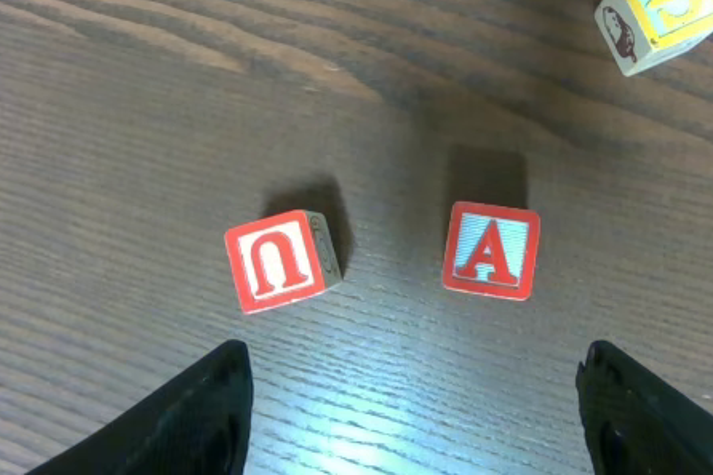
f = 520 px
Operator: If I'm the end effector, what's the offset to the block at (661,10) from my fingertips? A rough figure will do.
Robot: 9 centimeters right; 5 centimeters up; 12 centimeters forward
Operator: Find the left/right offset of the cube at (285,267) relative to the tips of the gripper. A rough figure will do.
Robot: 4 centimeters left
